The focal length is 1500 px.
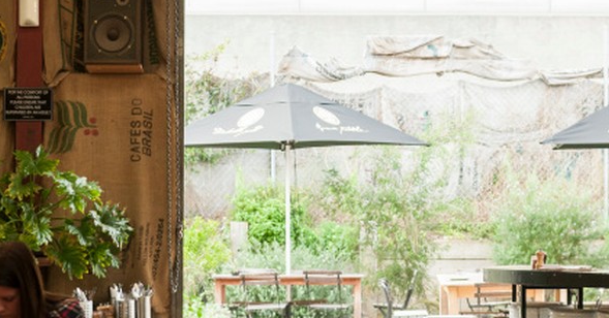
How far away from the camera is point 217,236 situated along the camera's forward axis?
15.4 m

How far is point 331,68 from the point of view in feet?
52.0

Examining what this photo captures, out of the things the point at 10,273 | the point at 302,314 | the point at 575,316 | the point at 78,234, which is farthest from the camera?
the point at 302,314

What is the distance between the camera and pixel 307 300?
13.8m

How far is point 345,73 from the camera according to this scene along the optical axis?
1584cm

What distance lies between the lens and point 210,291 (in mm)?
14713

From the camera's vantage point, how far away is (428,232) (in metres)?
15.4

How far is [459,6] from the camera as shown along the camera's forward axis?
16.6 m

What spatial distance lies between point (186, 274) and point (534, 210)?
11.4 ft

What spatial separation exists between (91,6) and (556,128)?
8.36 metres

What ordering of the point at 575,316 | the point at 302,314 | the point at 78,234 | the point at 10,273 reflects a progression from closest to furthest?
1. the point at 10,273
2. the point at 575,316
3. the point at 78,234
4. the point at 302,314

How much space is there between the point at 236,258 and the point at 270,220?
570 millimetres

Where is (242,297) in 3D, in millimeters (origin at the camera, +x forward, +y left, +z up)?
(14764, 604, -1358)

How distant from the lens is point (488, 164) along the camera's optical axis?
1576 cm

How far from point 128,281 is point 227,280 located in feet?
16.3

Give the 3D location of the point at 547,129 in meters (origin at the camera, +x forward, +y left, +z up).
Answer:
(15.89, -2.58, 0.31)

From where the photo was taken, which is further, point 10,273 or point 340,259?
point 340,259

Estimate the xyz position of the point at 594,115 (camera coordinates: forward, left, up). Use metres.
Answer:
(12.50, -2.42, 0.37)

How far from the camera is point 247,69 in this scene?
16385 mm

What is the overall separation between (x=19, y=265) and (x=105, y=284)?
393cm

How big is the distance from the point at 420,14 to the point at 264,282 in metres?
4.21

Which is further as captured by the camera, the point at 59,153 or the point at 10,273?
the point at 59,153

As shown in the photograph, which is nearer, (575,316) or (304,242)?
(575,316)
